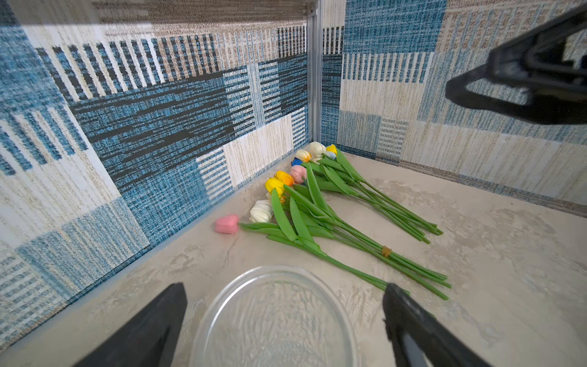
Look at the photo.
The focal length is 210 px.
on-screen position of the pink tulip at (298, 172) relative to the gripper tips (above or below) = Above
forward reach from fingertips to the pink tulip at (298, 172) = 341 millimetres
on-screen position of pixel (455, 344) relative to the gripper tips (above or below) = Below
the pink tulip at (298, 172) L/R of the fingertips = Right
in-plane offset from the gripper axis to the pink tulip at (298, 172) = Right by 40 millimetres, down by 104 millimetres
